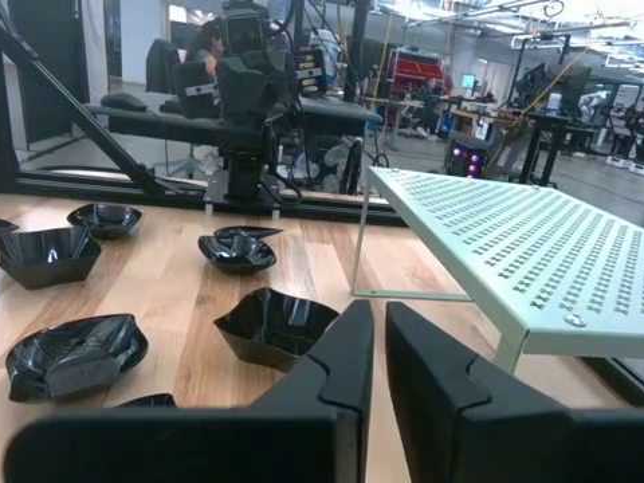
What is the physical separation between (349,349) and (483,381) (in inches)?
0.92

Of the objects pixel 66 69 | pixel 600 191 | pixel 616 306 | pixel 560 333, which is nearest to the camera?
pixel 560 333

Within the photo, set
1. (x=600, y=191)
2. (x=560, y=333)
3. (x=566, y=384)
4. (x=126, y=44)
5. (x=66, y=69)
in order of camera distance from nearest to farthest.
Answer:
1. (x=560, y=333)
2. (x=566, y=384)
3. (x=66, y=69)
4. (x=126, y=44)
5. (x=600, y=191)

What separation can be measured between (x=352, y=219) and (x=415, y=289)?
25.6cm

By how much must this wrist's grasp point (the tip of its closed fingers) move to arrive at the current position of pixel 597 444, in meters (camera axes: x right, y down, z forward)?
(0.008, -0.004, -0.074)

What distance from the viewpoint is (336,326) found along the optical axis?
89 millimetres

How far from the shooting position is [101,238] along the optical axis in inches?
22.46

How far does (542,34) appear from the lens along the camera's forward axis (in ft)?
14.227

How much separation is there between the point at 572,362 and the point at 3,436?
19.08 inches

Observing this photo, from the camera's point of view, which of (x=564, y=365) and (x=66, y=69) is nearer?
(x=564, y=365)

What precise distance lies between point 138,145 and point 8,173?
0.599 m

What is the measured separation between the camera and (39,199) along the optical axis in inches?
26.58

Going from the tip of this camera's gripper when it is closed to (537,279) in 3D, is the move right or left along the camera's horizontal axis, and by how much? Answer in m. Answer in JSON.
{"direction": "right", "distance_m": 0.103}

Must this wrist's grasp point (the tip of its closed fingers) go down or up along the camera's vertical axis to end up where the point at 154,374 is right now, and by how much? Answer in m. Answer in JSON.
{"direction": "down", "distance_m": 0.085}

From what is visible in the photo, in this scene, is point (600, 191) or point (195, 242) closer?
point (195, 242)

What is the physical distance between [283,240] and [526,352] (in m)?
0.488

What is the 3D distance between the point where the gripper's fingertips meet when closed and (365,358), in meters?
0.035

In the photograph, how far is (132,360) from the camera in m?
0.328

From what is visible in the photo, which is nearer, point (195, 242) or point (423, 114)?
point (195, 242)

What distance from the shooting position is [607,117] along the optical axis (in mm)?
4504

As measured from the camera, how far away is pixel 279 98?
521 mm

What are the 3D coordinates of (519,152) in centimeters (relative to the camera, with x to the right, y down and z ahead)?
(190.3, -85.7, 411.1)

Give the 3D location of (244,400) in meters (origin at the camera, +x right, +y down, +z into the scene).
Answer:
(-0.058, 0.121, 0.330)

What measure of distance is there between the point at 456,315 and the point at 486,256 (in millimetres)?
261

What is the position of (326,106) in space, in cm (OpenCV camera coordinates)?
(1.6, -42.2, 137.2)

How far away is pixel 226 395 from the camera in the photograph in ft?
1.096

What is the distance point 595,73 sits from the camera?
14.501 ft
